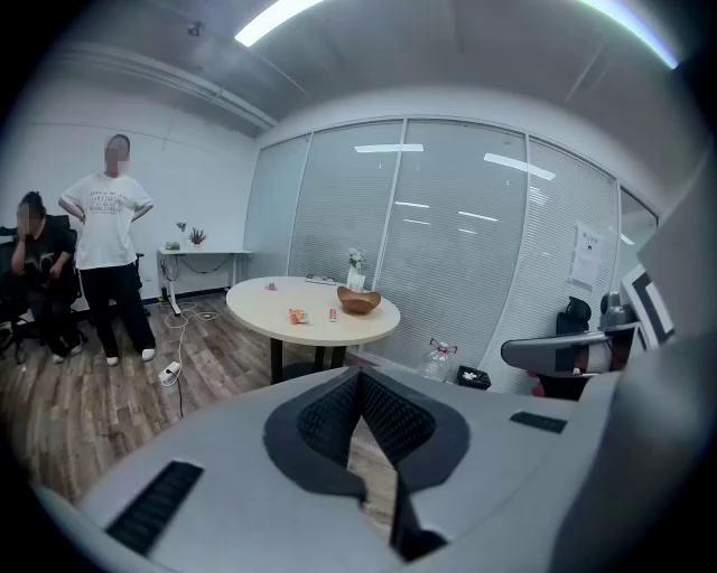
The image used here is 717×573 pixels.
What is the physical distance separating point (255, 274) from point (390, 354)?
80.67 inches

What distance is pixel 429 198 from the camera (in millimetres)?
1222

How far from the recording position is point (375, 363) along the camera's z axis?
1.583 m

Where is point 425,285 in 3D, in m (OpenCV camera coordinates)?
(0.544, -0.001, 1.326)

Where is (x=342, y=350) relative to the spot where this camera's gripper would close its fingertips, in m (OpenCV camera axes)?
(-0.098, 0.310, 0.799)

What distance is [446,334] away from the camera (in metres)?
1.293

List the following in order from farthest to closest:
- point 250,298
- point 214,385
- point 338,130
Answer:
1. point 338,130
2. point 214,385
3. point 250,298

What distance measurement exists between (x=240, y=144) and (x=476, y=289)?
11.400 feet

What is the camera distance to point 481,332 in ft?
3.848

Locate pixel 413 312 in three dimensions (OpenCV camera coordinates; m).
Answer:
(0.472, 0.228, 1.390)

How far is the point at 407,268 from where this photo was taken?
137.0 cm

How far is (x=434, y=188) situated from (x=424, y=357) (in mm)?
1371

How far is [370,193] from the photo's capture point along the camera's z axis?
1.419 metres

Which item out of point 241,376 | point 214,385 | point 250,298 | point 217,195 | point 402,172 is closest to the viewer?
point 250,298

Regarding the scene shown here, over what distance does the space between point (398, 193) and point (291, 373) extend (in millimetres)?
1721

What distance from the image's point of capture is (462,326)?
4.049ft

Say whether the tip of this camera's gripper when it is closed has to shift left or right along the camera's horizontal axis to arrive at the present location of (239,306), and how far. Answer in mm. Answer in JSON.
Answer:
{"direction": "left", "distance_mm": 521}

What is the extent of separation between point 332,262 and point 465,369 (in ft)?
5.119

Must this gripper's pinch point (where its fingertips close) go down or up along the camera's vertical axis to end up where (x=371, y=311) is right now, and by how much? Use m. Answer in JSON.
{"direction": "down", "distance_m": 0.086}

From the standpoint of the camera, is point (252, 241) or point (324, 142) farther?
point (252, 241)

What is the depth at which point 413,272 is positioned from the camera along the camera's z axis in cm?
135.1

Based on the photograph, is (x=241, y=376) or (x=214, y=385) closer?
(x=214, y=385)

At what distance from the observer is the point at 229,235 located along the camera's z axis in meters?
2.057

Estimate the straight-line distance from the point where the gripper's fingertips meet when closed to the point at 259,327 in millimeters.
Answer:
555

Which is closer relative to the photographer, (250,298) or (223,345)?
(250,298)

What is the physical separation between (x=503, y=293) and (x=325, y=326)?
1.325 meters

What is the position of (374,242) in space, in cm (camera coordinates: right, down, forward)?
(14.4, -38.7, 145.9)
